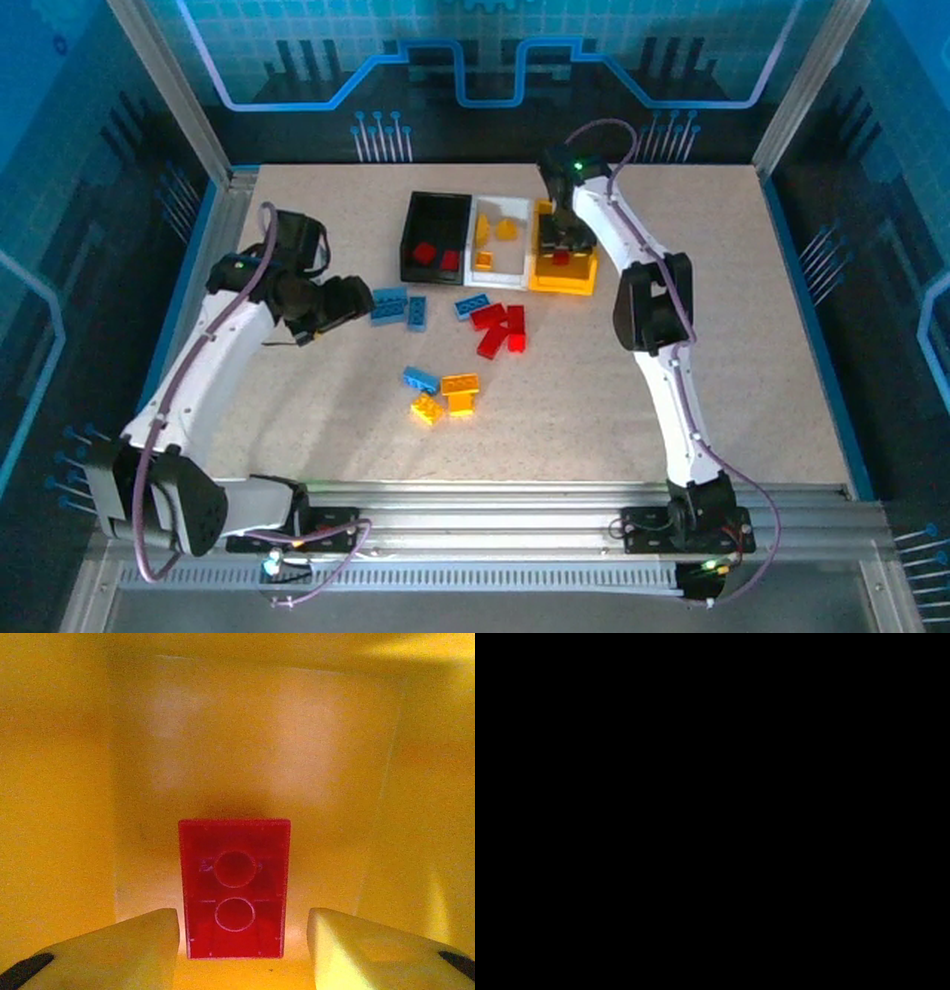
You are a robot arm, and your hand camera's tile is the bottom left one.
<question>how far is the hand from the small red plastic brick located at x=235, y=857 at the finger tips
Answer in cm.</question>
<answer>roughly 2.1 centimeters</answer>
